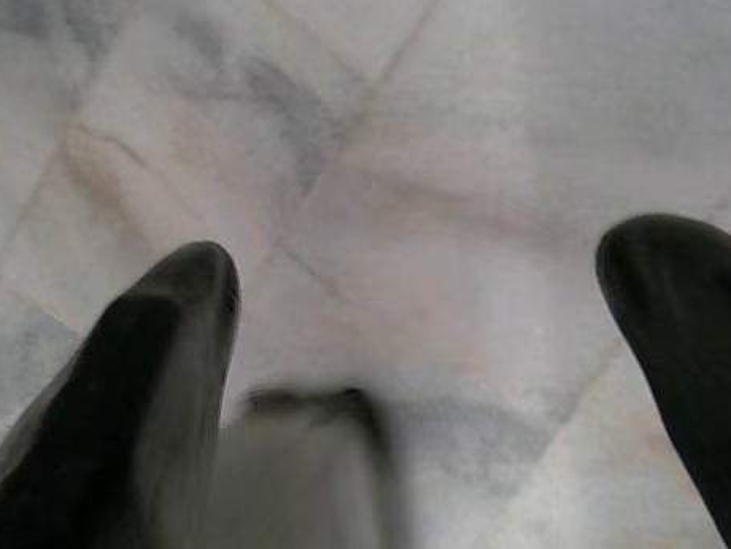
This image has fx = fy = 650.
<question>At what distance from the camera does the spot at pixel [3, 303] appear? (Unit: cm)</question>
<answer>71.6</answer>
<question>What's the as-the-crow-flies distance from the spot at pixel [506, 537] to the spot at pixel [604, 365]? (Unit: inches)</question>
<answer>7.4</answer>
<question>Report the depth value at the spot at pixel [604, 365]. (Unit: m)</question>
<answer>0.618</answer>
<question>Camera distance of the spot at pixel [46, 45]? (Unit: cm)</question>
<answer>71.5</answer>
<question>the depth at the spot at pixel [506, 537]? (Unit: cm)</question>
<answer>63.3</answer>
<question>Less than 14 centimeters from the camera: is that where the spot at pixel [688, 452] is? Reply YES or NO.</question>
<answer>YES</answer>
